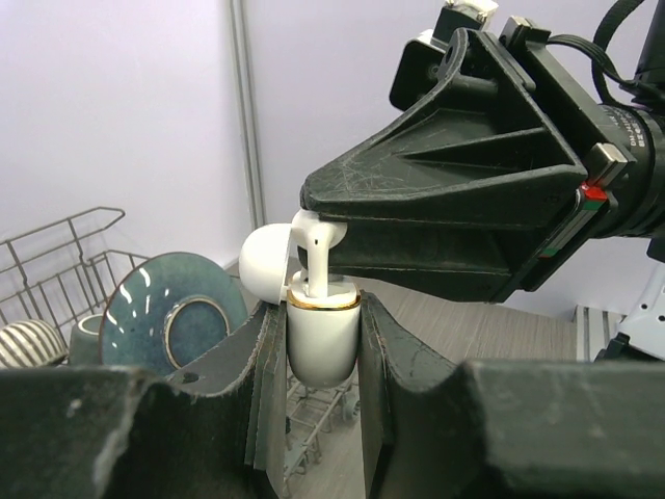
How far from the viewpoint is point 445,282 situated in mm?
145

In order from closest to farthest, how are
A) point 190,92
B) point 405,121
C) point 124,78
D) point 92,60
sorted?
point 405,121 < point 92,60 < point 124,78 < point 190,92

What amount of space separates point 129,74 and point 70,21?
106mm

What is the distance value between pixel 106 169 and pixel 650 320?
0.775 metres

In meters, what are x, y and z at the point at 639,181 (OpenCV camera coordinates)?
(0.116, -0.027, 0.153)

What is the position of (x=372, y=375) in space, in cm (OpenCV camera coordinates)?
(0.8, 2.6, 8.7)

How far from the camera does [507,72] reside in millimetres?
144

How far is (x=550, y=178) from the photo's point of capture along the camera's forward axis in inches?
4.41

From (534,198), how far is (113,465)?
0.118 metres

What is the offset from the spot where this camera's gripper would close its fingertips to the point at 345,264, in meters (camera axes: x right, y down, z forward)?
(0.007, -0.014, -0.020)

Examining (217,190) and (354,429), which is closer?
(354,429)

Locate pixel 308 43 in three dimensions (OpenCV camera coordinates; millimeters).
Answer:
(-50, -413, 804)

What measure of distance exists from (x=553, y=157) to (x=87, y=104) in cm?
70.5

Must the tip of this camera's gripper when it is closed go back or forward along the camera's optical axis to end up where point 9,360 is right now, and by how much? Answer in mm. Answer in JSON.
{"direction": "forward", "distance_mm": 358}

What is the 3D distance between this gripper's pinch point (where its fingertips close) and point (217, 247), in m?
0.832

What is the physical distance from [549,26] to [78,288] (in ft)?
2.790

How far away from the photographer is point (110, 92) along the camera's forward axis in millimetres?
655

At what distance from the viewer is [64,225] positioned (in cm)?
63.1

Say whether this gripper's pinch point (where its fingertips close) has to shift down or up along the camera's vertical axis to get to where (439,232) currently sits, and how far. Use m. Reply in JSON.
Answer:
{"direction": "up", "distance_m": 0.025}

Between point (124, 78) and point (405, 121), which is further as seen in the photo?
point (124, 78)

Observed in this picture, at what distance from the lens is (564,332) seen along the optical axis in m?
0.685

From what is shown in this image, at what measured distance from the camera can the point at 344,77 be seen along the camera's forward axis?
795 millimetres

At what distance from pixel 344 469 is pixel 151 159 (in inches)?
24.04

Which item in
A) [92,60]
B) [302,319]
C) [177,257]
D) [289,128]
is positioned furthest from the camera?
[289,128]

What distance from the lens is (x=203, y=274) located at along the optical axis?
1.671 feet

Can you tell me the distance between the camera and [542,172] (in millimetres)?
112

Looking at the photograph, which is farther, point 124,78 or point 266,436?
point 124,78
